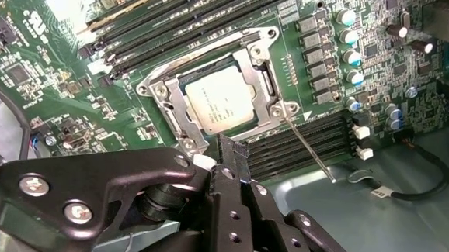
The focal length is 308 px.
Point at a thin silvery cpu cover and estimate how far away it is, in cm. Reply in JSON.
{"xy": [175, 102], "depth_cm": 21.6}
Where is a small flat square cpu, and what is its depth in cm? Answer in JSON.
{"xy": [219, 101], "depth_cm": 21.5}
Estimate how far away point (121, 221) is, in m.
0.104
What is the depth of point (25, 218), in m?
0.067
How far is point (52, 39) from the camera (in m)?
0.198
